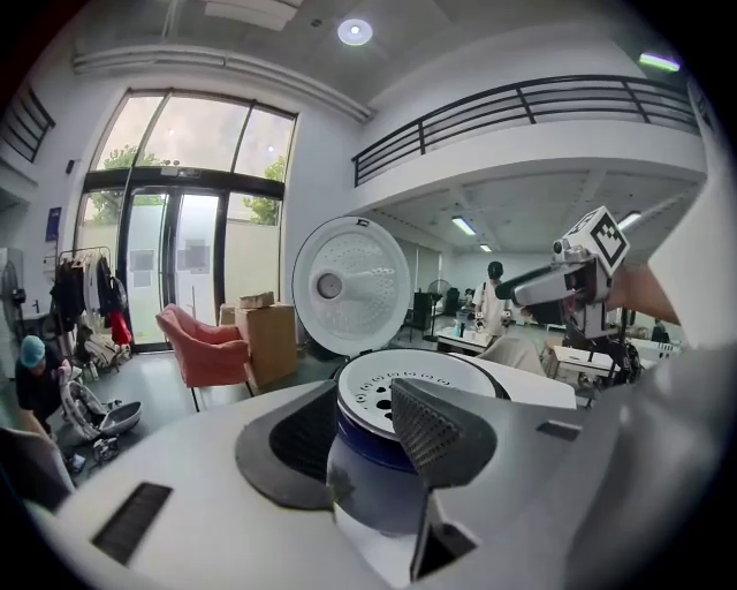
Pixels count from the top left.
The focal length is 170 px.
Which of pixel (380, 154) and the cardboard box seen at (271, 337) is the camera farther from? Pixel (380, 154).
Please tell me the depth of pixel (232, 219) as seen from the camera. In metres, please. 2.079 m.
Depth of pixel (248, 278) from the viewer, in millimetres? 2355 mm.
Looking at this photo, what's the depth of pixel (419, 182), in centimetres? 189.0 cm.
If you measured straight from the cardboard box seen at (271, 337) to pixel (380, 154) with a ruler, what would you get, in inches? 125.7 in.
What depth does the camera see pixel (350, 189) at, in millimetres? 2915 mm.
